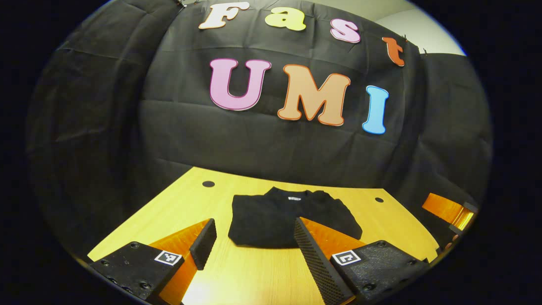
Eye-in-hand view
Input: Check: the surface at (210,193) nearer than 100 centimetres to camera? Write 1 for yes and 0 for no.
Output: 1
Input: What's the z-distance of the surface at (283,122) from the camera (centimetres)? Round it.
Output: 75 centimetres.
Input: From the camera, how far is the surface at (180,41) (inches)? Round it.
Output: 24 inches.
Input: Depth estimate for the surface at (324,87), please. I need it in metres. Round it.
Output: 0.70 metres.
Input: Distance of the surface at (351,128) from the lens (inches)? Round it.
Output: 30 inches.
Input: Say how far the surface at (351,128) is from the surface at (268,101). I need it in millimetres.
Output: 469 millimetres.
